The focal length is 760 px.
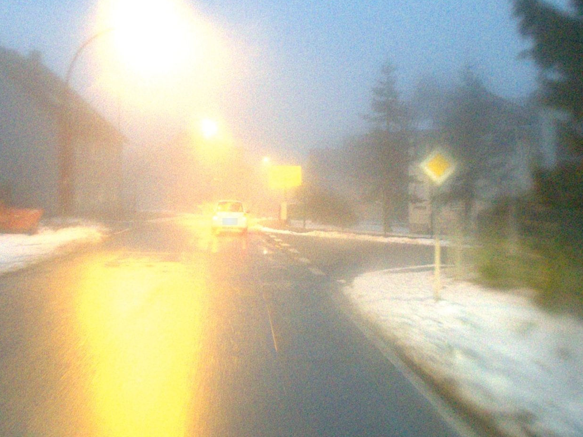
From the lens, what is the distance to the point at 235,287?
1355 cm

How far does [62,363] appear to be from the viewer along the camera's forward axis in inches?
275

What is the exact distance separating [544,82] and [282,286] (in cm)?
5190

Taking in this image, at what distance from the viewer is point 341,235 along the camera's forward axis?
110 feet

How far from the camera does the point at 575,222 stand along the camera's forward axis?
875 cm

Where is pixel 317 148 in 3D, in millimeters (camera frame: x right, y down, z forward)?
(2307, -5903, 67830)

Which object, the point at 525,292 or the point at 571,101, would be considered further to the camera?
the point at 571,101

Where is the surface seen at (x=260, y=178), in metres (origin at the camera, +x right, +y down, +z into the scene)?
(-2.84, -3.44, 68.26)

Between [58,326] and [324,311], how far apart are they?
144 inches

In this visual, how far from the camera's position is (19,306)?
10.2 meters

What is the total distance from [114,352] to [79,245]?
1570cm

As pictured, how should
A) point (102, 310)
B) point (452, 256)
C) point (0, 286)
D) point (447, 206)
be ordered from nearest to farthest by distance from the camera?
1. point (102, 310)
2. point (0, 286)
3. point (452, 256)
4. point (447, 206)

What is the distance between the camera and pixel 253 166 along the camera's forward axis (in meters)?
68.1

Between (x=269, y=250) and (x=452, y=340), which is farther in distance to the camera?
(x=269, y=250)

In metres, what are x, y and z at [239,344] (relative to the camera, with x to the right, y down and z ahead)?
(-0.54, 1.26, 8.05)

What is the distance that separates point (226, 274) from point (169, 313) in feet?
18.2

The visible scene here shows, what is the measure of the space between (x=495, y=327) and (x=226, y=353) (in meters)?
3.47

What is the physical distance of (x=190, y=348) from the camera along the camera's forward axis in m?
7.80

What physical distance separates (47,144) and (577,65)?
3872 cm

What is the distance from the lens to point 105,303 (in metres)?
10.9

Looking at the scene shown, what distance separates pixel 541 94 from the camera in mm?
16174

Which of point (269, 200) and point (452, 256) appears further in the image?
point (269, 200)

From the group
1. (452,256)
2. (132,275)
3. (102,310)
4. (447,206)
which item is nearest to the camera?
(102,310)
